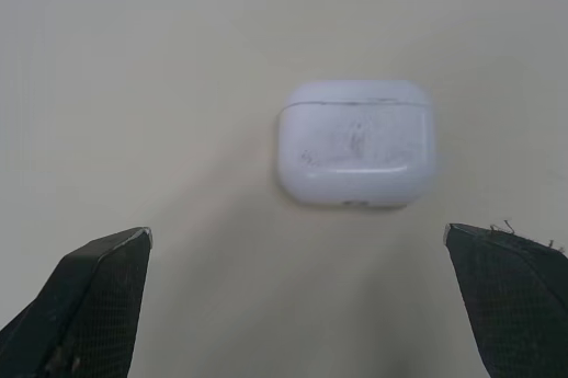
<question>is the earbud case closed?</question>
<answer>Yes, it's closed.</answer>
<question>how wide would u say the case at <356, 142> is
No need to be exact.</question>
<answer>Just about 2 inches.</answer>
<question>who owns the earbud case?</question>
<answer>Can't tell who owns it from the photo.</answer>
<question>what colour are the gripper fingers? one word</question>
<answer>Black</answer>
